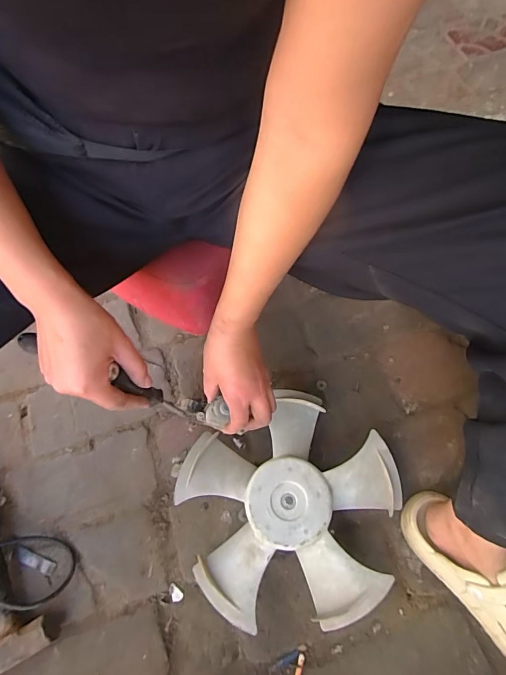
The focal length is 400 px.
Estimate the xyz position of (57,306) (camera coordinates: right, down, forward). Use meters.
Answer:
(-0.169, -0.027, 0.343)

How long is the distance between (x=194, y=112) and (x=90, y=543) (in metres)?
0.584

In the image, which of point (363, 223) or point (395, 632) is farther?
point (395, 632)

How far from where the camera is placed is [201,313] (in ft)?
1.810

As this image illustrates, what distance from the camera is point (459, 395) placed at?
0.649m

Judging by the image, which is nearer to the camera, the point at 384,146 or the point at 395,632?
the point at 384,146

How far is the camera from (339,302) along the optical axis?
72.0 centimetres

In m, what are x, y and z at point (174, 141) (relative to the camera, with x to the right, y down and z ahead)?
(-0.065, -0.162, 0.328)

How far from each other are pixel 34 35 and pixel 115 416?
52.9 centimetres

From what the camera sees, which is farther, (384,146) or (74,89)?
(384,146)

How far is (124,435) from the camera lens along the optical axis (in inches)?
25.14

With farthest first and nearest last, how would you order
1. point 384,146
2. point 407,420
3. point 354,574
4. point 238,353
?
point 407,420 → point 354,574 → point 238,353 → point 384,146

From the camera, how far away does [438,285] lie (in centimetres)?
29.1

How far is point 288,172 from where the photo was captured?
11.76 inches

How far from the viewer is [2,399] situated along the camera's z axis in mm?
669

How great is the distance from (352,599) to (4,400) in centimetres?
61.1

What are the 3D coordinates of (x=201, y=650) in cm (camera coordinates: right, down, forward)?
(-6.9, 41.7, 52.9)

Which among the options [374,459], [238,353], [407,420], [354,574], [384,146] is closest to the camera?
[384,146]

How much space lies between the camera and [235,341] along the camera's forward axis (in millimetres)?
430

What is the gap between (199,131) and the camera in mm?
319

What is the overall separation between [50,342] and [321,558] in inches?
16.67

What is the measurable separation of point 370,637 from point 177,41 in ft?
2.187

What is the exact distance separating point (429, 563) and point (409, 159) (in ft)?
1.638
